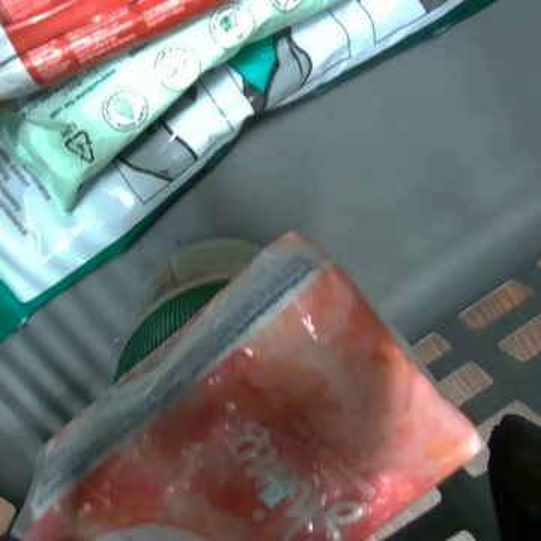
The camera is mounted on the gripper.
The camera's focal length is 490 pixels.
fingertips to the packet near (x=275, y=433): 0.015 m
